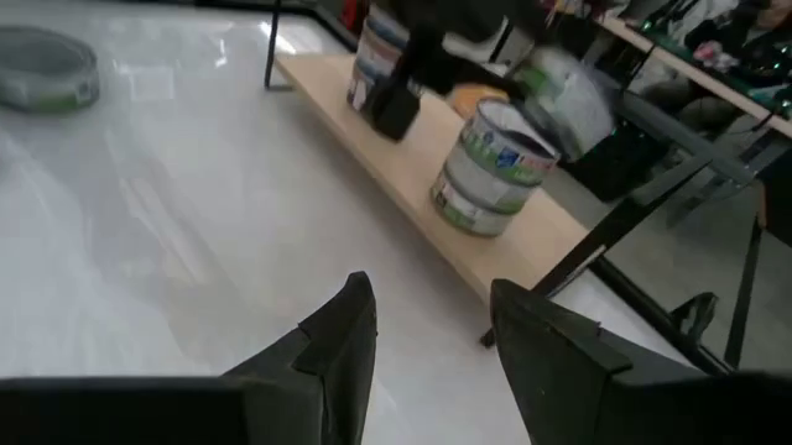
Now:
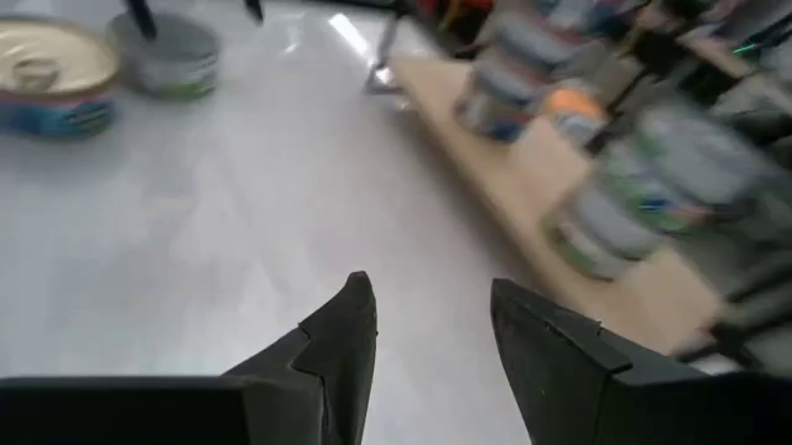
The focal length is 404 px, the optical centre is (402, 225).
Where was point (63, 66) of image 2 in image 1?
out of view
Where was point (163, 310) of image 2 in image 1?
[44, 311]
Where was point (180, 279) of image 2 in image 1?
[61, 281]
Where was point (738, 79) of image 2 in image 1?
[647, 53]
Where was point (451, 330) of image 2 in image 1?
hidden
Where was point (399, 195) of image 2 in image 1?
[296, 183]
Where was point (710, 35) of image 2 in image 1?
[620, 15]
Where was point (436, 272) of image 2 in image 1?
[333, 249]
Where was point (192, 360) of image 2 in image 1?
[76, 352]
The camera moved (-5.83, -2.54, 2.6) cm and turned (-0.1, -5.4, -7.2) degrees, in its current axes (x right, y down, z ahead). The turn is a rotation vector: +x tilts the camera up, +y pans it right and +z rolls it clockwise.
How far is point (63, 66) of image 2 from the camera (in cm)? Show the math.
Match in image 1: out of view, so can't triangulate
Depth ≈ 26.8 cm
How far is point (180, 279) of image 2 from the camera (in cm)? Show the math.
Match in image 1: (61, 281)
Lens distortion: small
Without the rotation = (61, 281) rotated by (0.1, 5.4, 7.2) degrees = (118, 239)
Shift in x = 118 - 180 = -62 px
Pixels from centre = 118 - 402 = -284 px
Depth = (focal length · move right - pixels from centre · move ahead) / shift = (404 · (-5.83) - (-284) · 2.6) / (-62) = (-2355.32 - (-738.4)) / (-62) = -1616.92 / (-62) = 26.1 cm
